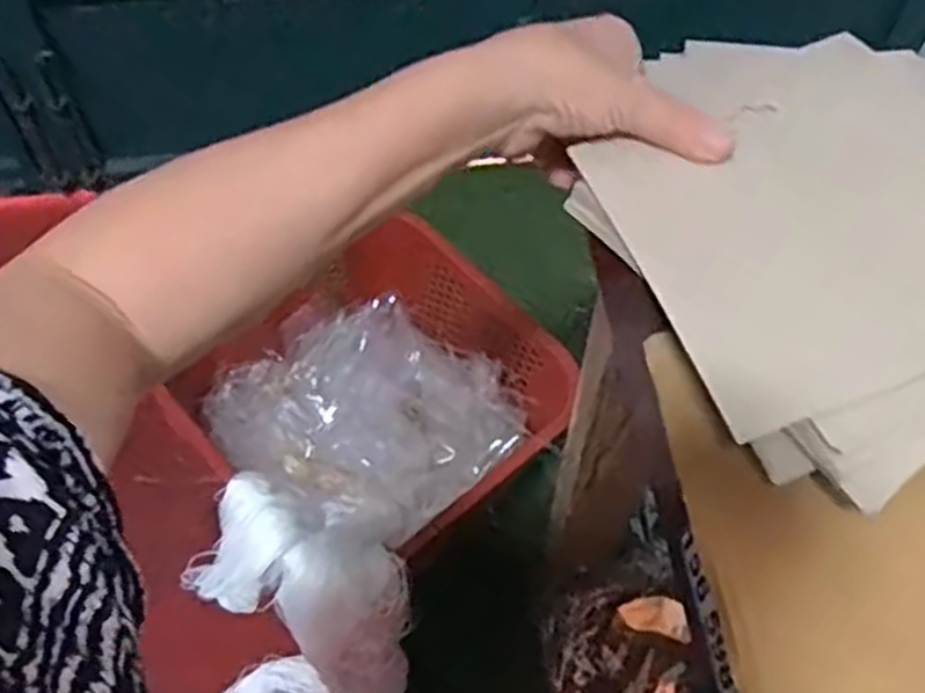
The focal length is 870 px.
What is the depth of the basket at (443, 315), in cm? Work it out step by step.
Edges: (191, 416), (425, 221)
Actual size ≈ 37.7 cm
Size in pixels = √((425 - 191)² + (416 - 221)²) = 305 px
Depth = focal length · actual size / size in pixels = 870 · 37.7 / 305 = 107.5 cm
